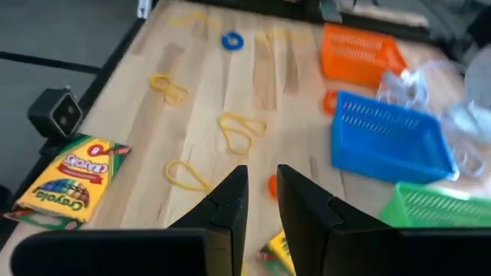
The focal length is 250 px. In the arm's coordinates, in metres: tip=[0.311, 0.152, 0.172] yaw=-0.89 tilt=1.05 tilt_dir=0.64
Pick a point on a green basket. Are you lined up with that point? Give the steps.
Green basket: at (420, 207)
Where the gripper would land, going straight down: (239, 274)
Error right in the image ≈ 0.221 m
Error up in the image ≈ 0.076 m
Image right, in the arm's axes = (cos(yaw), sin(yaw)) = (cos(-0.89), sin(-0.89)) = (0.629, -0.777)
Image up, in the arm's axes = (-sin(yaw), cos(yaw)) = (0.777, 0.629)
Move = error right × image right + error up × image up = 0.221 × (0.629, -0.777) + 0.076 × (0.777, 0.629) = (0.198, -0.124) m
Target = tip + move = (0.311, 0.152) + (0.198, -0.124) = (0.509, 0.028) m
Distance to move = √(0.198² + (-0.124)²) = 0.234 m
Lined up (within 0.02 m)? 0.234 ≥ 0.02, so no
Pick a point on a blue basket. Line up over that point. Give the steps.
Blue basket: at (389, 144)
Where the gripper would land, going straight down: (239, 274)
Error right in the image ≈ 0.238 m
Error up in the image ≈ 0.193 m
Image right, in the arm's axes = (cos(yaw), sin(yaw)) = (cos(-0.89), sin(-0.89)) = (0.629, -0.777)
Image up, in the arm's axes = (-sin(yaw), cos(yaw)) = (0.777, 0.629)
Move = error right × image right + error up × image up = 0.238 × (0.629, -0.777) + 0.193 × (0.777, 0.629) = (0.300, -0.064) m
Target = tip + move = (0.311, 0.152) + (0.300, -0.064) = (0.611, 0.088) m
Distance to move = √(0.300² + (-0.064)²) = 0.307 m
Lined up before the move (within 0.02 m)? 0.307 ≥ 0.02, so no
